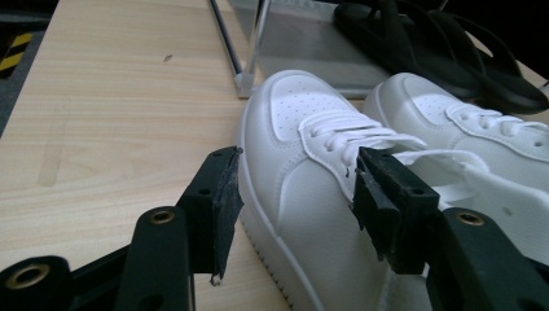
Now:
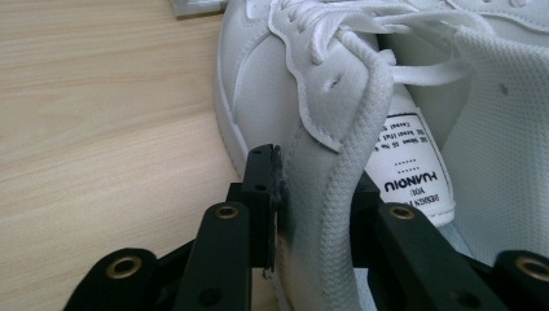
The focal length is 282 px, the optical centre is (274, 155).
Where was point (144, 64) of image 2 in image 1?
[212, 130]
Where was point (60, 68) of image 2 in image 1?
[147, 123]
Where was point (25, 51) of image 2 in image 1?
[122, 107]
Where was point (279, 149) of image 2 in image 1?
hidden
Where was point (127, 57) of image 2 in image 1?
[200, 123]
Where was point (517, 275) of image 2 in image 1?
on the gripper
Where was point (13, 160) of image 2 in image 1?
[106, 192]
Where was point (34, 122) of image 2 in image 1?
[124, 163]
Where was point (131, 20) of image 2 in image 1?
[204, 94]
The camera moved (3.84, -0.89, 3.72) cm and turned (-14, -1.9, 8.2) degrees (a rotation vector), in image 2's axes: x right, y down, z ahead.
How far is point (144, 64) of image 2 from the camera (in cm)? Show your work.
In image 1: (212, 130)
Lens distortion: small
With the camera's turn undone = (212, 130) rotated by (14, 1.9, -8.2) degrees = (211, 67)
Disparity in x = 211 - 144 = 67 px
Pixels from centre = 211 - 274 = -63 px
Depth = (focal length * move right - pixels from centre * move ahead) / disparity = (282 * 3.84 - (-63) * 3.72) / 67 = (1082.88 - (-234.36)) / 67 = 1317.24 / 67 = 19.7 cm
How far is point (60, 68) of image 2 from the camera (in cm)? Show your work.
In image 1: (147, 123)
Lens distortion: small
With the camera's turn undone = (147, 123) rotated by (14, 1.9, -8.2) degrees = (144, 70)
Disparity in x = 144 - 60 = 84 px
Pixels from centre = 144 - 274 = -130 px
Depth = (focal length * move right - pixels from centre * move ahead) / disparity = (282 * 3.84 - (-130) * 3.72) / 84 = (1082.88 - (-483.6)) / 84 = 1566.48 / 84 = 18.6 cm
